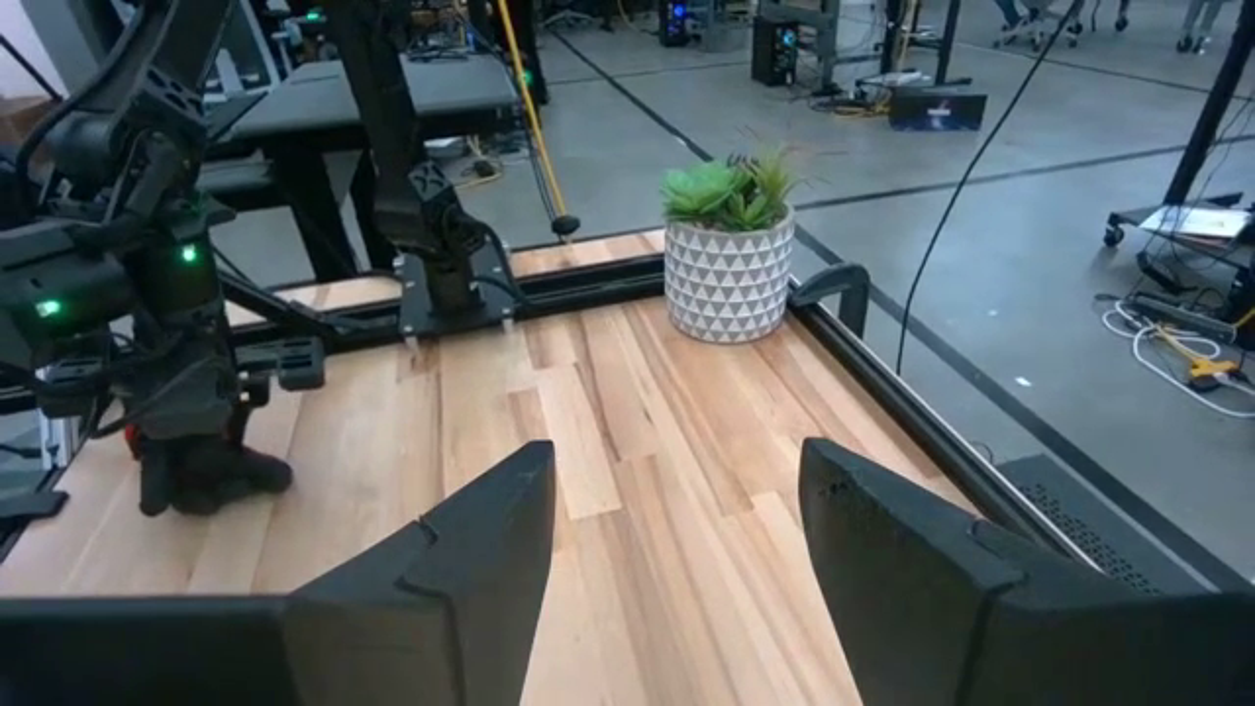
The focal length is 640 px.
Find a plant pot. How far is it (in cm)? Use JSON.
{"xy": [726, 265], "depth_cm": 61.6}
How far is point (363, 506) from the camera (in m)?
0.508
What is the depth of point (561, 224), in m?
1.352
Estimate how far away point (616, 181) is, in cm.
369.1
